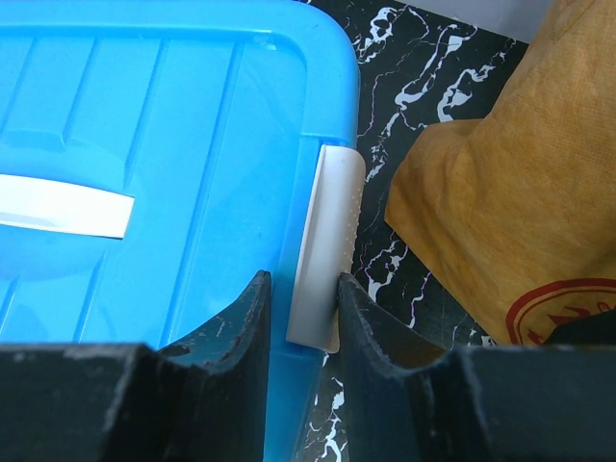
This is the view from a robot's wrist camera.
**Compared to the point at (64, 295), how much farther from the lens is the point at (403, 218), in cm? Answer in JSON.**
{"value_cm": 14.4}

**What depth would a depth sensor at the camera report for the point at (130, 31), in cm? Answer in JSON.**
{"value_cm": 19.4}

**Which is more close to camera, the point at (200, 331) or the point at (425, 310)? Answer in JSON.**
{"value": "point at (200, 331)"}

